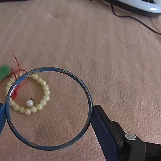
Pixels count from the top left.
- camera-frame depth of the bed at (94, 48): 25 centimetres
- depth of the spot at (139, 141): 7 centimetres
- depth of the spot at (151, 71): 24 centimetres
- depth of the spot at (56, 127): 17 centimetres
